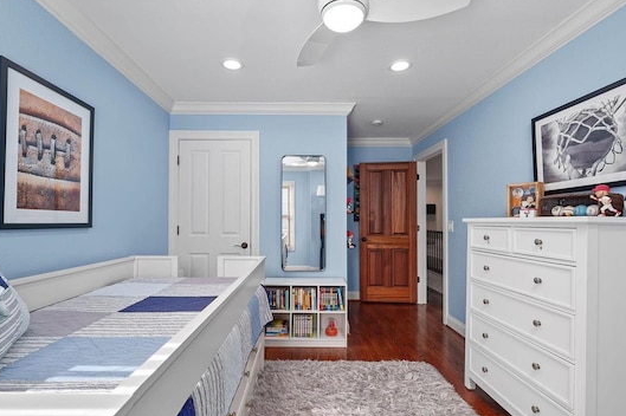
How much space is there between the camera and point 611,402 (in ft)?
4.22

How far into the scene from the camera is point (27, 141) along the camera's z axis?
1450 mm

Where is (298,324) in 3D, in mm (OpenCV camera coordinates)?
(-136, 1089, 2864)

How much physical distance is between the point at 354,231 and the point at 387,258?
615 mm

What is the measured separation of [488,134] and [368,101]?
110cm

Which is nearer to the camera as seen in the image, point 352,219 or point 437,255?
point 352,219

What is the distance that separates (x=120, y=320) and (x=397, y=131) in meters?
3.83

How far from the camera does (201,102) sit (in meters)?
3.05

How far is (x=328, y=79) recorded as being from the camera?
2584 mm

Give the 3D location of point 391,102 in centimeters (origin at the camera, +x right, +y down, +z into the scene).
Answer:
(76, -103, 311)

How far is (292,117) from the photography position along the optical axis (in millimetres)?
3147

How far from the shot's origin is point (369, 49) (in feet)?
7.02

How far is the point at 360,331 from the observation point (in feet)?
10.6

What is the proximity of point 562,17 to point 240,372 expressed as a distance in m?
2.51

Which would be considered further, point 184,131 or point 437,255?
point 437,255

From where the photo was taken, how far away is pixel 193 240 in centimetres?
307

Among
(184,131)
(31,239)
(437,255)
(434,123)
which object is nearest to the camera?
(31,239)

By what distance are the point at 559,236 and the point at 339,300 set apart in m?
1.84

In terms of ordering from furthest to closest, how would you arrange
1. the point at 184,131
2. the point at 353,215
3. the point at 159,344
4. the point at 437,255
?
the point at 437,255, the point at 353,215, the point at 184,131, the point at 159,344

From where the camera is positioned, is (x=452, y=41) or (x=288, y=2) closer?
(x=288, y=2)

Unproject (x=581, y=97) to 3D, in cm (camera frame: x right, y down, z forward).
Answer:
(152, -62, 183)

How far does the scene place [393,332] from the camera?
3.19 metres

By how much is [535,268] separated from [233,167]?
257 cm
